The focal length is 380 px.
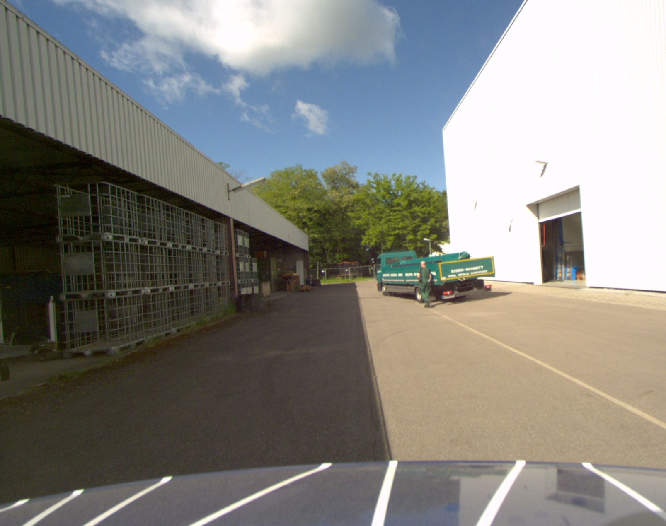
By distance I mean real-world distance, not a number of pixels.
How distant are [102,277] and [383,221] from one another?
143ft

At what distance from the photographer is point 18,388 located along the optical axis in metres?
6.83

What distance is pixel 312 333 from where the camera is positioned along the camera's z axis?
10.3 m

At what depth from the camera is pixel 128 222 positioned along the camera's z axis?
9248 millimetres

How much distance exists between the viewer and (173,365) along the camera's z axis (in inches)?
309

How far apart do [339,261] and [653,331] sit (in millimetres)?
58332

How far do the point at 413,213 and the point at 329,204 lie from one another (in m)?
11.9

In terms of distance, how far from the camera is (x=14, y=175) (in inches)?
504

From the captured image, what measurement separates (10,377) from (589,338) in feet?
35.1

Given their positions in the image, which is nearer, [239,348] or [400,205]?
[239,348]

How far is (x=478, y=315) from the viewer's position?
38.4 ft

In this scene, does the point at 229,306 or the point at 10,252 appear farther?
the point at 10,252

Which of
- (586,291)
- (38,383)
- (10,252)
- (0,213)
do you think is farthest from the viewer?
(10,252)

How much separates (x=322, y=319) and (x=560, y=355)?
8.33 meters

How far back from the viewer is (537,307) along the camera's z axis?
11.4 meters

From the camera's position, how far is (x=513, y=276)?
21253mm

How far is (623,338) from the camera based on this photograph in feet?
21.3

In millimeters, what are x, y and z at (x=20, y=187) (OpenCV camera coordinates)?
(-10219, -2489, 14696)

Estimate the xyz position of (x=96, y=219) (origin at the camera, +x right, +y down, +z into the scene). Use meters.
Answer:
(-5.10, -0.94, 9.41)

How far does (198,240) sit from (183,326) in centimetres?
298

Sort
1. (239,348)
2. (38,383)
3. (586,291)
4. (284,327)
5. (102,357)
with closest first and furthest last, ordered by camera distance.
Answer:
1. (38,383)
2. (102,357)
3. (239,348)
4. (284,327)
5. (586,291)

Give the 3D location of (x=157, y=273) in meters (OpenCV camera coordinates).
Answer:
(-4.09, 0.27, 9.93)

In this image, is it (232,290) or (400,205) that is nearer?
(232,290)
